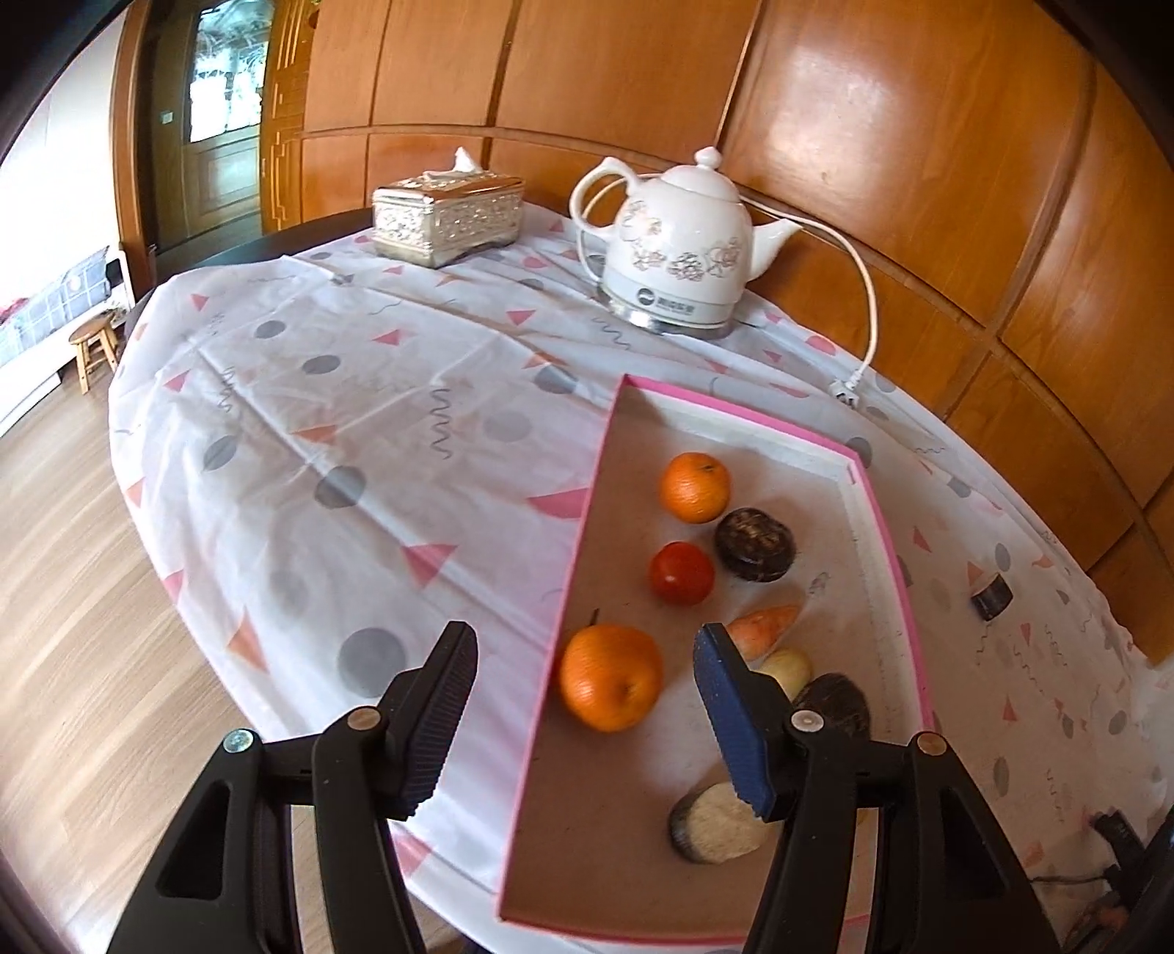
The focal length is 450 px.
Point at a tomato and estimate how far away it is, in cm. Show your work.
Pixel: (681, 572)
Endpoints: (648, 574), (715, 574)
Apparent span = 715 - 648 = 67 px
True span: about 3.0 cm
Depth = focal length * true span / apparent span = 450 * 3.0 / 67 = 20.1 cm
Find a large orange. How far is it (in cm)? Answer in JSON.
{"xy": [610, 687], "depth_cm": 14.2}
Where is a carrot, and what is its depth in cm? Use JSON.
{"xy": [762, 629], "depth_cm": 18.3}
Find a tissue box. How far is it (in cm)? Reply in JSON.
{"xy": [447, 218], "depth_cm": 40.5}
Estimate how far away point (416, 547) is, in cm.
20.1
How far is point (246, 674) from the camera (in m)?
0.16
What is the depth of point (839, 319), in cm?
43.3
